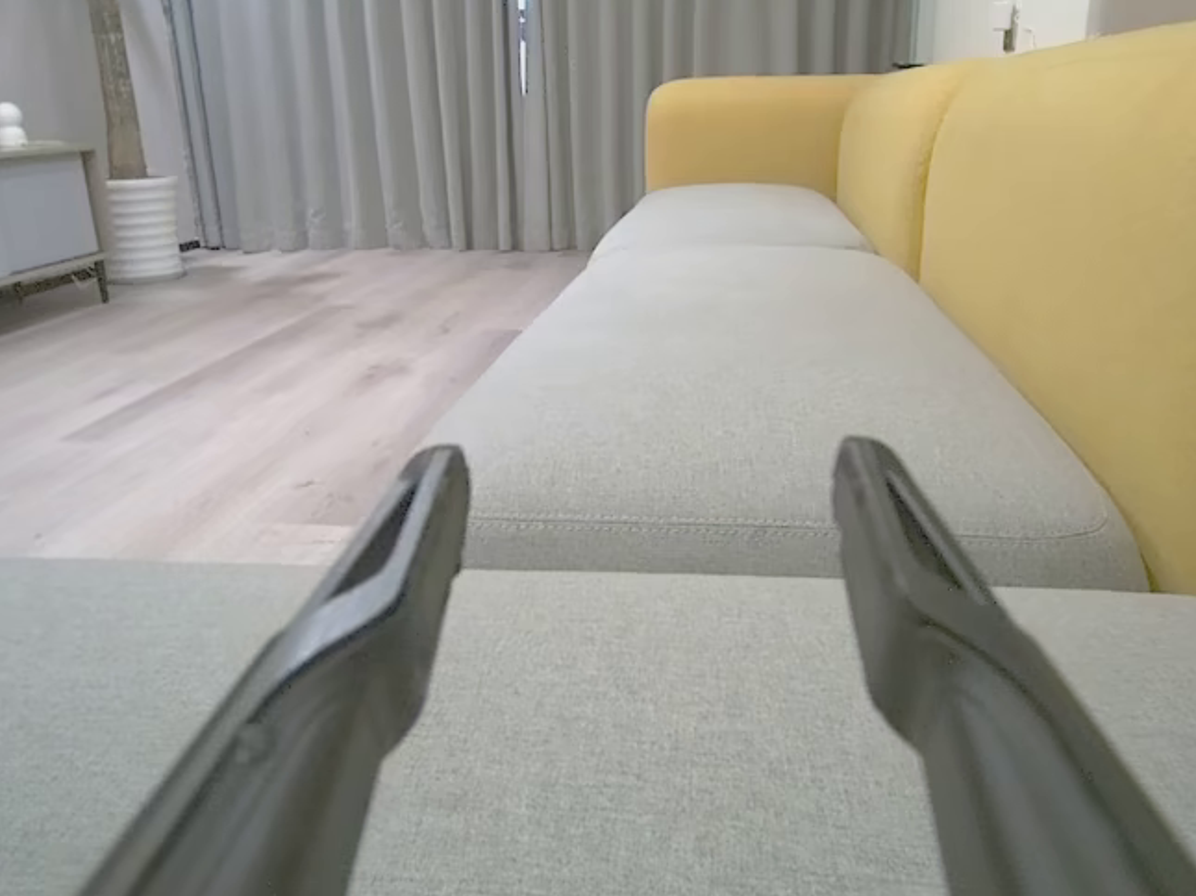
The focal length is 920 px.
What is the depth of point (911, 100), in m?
1.68
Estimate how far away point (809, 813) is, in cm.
30.4
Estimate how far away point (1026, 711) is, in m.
0.07
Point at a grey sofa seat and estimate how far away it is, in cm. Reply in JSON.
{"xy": [648, 428], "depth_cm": 71.9}
